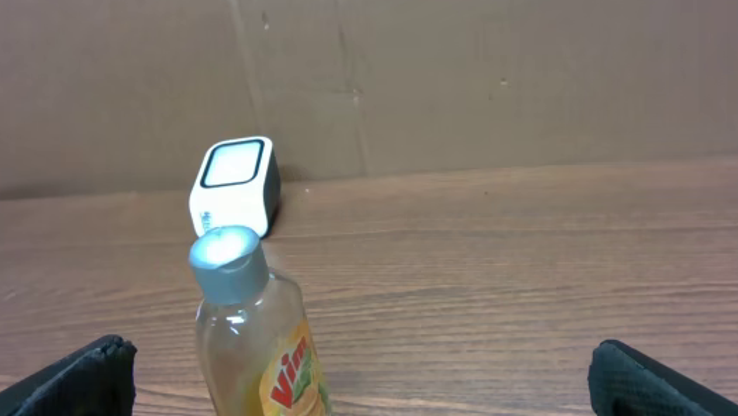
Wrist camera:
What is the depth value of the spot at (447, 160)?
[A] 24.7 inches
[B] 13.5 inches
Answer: [A] 24.7 inches
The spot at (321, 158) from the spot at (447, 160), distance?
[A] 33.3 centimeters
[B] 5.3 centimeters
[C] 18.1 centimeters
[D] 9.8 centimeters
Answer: [C] 18.1 centimeters
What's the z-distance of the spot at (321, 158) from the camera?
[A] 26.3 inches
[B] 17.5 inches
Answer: [A] 26.3 inches
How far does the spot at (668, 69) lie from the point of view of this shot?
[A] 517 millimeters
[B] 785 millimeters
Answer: [A] 517 millimeters
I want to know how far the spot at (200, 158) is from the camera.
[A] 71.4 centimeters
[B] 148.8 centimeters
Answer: [A] 71.4 centimeters
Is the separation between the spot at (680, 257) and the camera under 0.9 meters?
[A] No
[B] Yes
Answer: [B] Yes
